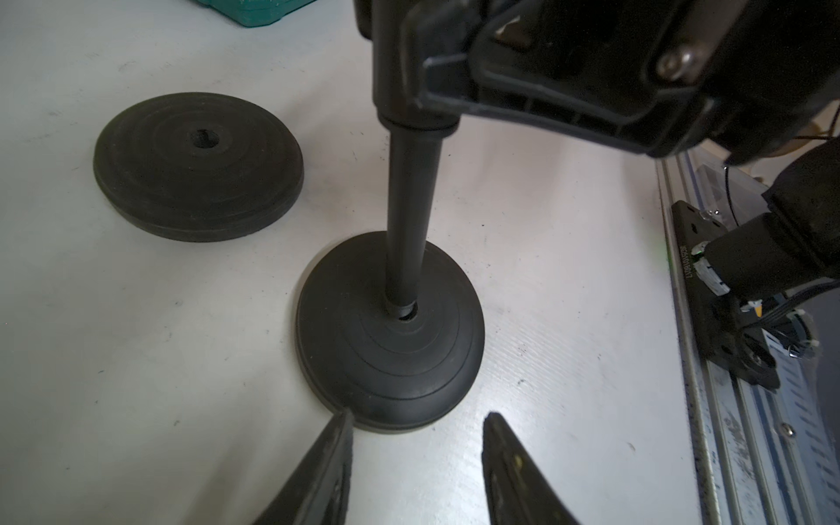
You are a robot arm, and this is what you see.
Which horizontal and vertical shift centers the end effector on the green case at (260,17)?
Shift 15.1 centimetres to the left and 15.8 centimetres up.
How far must you still advance to be level with the green case?
That'd be 28.7 centimetres.
